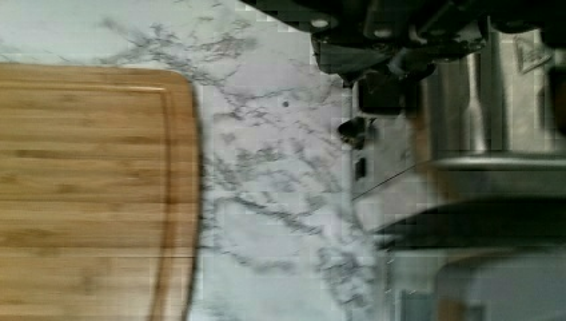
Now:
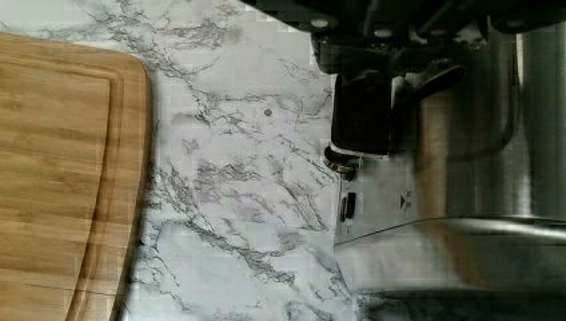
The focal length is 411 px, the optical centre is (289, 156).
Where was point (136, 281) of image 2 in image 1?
[203, 246]
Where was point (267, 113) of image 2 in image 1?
[285, 104]
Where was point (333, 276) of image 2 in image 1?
[352, 225]
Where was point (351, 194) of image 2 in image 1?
[362, 159]
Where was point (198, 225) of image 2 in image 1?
[243, 199]
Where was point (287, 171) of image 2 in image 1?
[307, 149]
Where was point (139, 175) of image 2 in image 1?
[196, 165]
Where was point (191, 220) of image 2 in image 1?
[237, 195]
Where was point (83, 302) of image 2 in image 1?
[168, 266]
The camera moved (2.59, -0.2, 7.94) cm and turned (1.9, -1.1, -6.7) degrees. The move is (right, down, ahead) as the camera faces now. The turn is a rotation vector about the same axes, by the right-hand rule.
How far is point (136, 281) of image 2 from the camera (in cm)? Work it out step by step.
Same point in image 1: (203, 246)
Lens distortion: small
With the camera's turn undone = (203, 246) rotated by (-1.9, 1.1, 6.7) degrees = (200, 250)
Parallax in x = 200 - 136 = 64 px
Pixels from centre = 200 - 289 = -89 px
Depth = (focal length * move right - pixels from centre * move ahead) / parallax = (411 * 2.59 - (-89) * 7.94) / 64 = (1064.49 - (-706.66)) / 64 = 1771.15 / 64 = 27.7 cm
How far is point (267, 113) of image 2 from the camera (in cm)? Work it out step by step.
Same point in image 1: (285, 104)
Lens distortion: small
With the camera's turn undone = (285, 104) rotated by (-1.9, 1.1, 6.7) degrees = (298, 118)
Parallax in x = 298 - 267 = 31 px
Pixels from centre = 298 - 289 = 9 px
Depth = (focal length * move right - pixels from centre * move ahead) / parallax = (411 * 2.59 - 9 * 7.94) / 31 = (1064.49 - 71.46) / 31 = 993.03 / 31 = 32.0 cm
